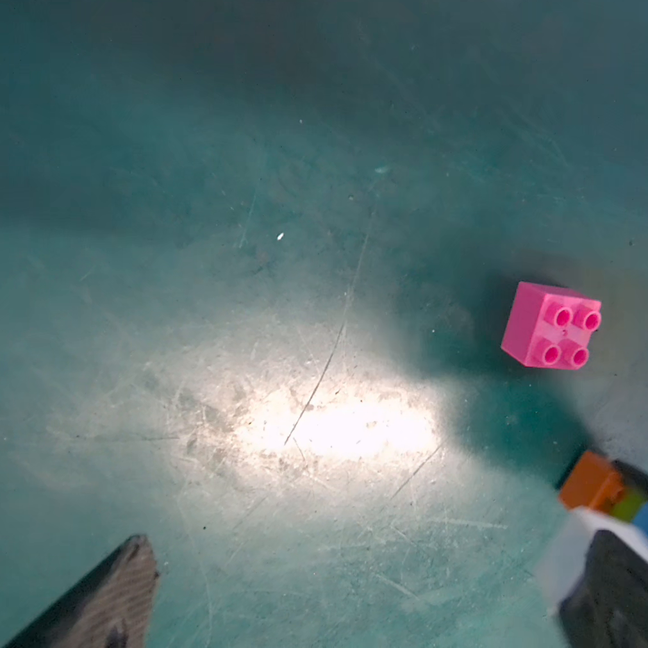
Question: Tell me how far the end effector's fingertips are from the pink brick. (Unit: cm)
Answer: 12.3 cm.

